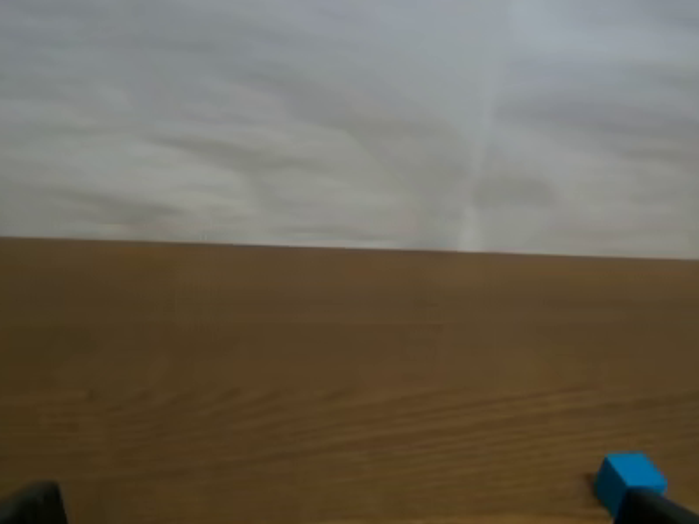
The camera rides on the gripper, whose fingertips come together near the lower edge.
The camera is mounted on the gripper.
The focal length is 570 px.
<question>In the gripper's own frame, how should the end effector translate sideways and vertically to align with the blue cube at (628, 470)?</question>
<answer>right: 163 millimeters and down: 160 millimeters</answer>
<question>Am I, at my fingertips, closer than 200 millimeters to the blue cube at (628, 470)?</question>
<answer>no</answer>
